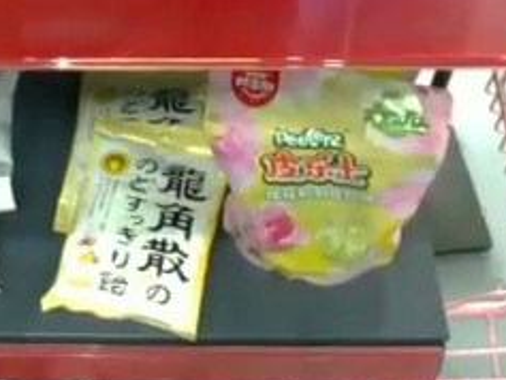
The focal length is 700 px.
- Without touching the camera, which way should the yellow packet be moved sideways so that it's centred horizontally in the frame?
- Right.
- In the robot's view, is the yellow packet wider than 20 cm? (Y/N)
- N.
